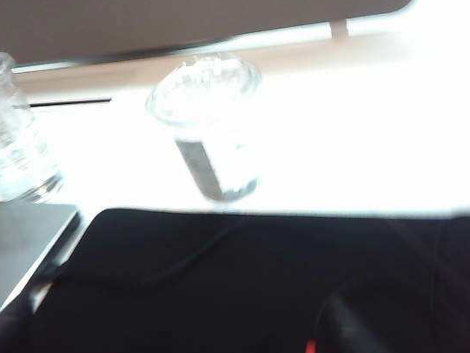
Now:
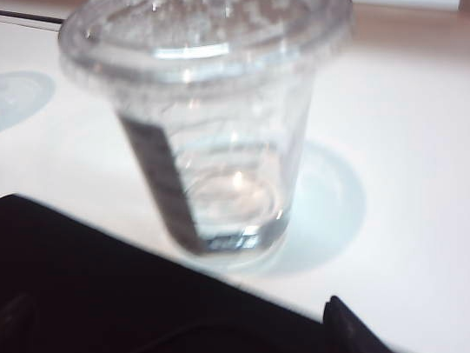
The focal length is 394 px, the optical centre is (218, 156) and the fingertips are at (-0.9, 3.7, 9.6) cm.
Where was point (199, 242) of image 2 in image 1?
[222, 194]
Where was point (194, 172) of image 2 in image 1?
[216, 158]
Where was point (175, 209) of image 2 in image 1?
[209, 179]
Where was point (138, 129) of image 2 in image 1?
[188, 145]
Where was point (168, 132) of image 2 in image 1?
[203, 142]
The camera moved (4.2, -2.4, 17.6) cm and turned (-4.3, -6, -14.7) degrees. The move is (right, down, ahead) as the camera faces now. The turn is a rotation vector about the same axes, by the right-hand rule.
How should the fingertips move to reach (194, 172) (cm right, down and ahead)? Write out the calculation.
Match in image 1: (216, 158)
Lens distortion: small
Without the rotation = (216, 158) rotated by (4.3, 6, 14.7) degrees = (260, 133)
Parallax in x = 260 - 194 = 66 px
Pixels from centre = 260 - 218 = 42 px
Depth = (focal length * move right - pixels from centre * move ahead) / parallax = (394 * 4.2 - 42 * 17.6) / 66 = (1654.8 - 739.2) / 66 = 915.6 / 66 = 13.9 cm
Right of the camera = (x - centre x) * depth / focal length = (194 - 218) * 13.9 / 394 = -0.8 cm
Down from the camera = (y - centre y) * depth / focal length = (172 - 156) * 13.9 / 394 = 0.6 cm
Offset = (right, down, depth) - fingertips = (-0.8, 0.6, 13.9) - (-0.9, 3.7, 9.6) = (0.1, -3.1, 4.3) cm
If I closed now, would that point be between the fingertips? no
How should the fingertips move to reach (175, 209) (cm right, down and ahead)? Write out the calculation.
Match in image 1: (209, 179)
Lens distortion: small
Without the rotation = (209, 179) rotated by (4.3, 6, 14.7) degrees = (248, 152)
Parallax in x = 248 - 175 = 73 px
Pixels from centre = 248 - 218 = 30 px
Depth = (focal length * move right - pixels from centre * move ahead) / parallax = (394 * 4.2 - 30 * 17.6) / 73 = (1654.8 - 528) / 73 = 1126.8 / 73 = 15.4 cm
Right of the camera = (x - centre x) * depth / focal length = (175 - 218) * 15.4 / 394 = -1.7 cm
Down from the camera = (y - centre y) * depth / focal length = (209 - 156) * 15.4 / 394 = 2.1 cm
Offset = (right, down, depth) - fingertips = (-1.7, 2.1, 15.4) - (-0.9, 3.7, 9.6) = (-0.8, -1.6, 5.8) cm
If I closed now, would that point be between the fingertips? no
